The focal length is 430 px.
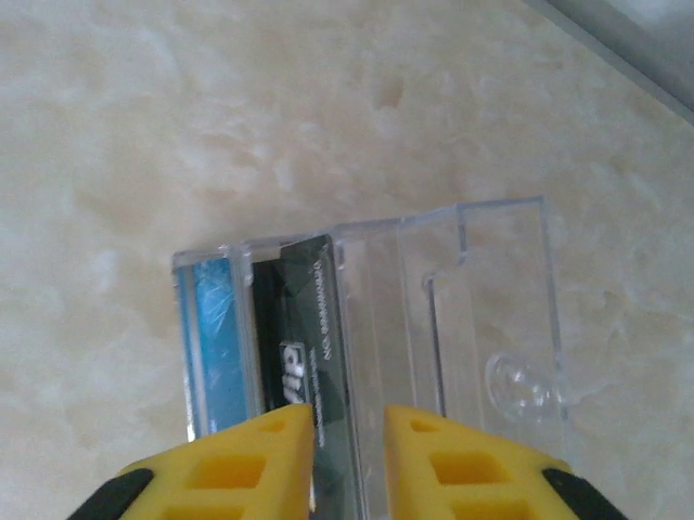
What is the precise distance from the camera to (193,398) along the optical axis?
173 mm

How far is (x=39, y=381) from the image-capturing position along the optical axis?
0.163 metres

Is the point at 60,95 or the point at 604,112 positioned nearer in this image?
the point at 60,95

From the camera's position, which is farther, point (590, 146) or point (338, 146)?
point (590, 146)

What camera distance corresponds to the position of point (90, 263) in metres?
0.168

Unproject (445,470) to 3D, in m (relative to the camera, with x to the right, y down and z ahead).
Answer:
(0.016, 0.034, 0.070)

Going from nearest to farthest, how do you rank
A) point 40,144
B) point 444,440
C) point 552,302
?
1. point 444,440
2. point 40,144
3. point 552,302

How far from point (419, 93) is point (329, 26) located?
0.169ft

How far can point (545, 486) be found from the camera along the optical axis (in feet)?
0.193

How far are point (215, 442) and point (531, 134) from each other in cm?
20.9

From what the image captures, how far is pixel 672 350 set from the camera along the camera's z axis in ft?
0.761

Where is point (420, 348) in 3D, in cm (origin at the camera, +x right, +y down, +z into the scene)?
(3.4, 3.9, 19.8)

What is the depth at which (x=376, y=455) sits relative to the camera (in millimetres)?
116

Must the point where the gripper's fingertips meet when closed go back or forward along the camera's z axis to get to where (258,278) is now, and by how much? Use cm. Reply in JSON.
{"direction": "forward", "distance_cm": 3.9}

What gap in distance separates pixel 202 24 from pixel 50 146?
3.15 inches

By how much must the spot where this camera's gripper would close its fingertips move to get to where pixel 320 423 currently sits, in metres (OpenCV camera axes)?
(-0.009, 0.011, 0.032)

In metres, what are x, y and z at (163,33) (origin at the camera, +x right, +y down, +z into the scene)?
(-0.077, -0.097, 0.177)

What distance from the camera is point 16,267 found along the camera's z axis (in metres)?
0.163

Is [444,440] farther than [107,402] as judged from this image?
No

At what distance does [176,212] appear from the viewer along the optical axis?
176 mm

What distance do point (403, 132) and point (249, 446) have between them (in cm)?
16.5

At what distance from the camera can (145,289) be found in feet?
0.567

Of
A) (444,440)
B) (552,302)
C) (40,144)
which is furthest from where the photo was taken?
(552,302)

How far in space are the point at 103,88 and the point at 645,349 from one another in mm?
291

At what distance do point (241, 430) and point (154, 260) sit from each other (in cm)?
11.9

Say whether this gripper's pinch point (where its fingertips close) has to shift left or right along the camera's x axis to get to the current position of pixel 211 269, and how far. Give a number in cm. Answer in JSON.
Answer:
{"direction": "left", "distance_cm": 4.6}

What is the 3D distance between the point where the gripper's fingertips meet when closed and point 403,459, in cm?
2.4
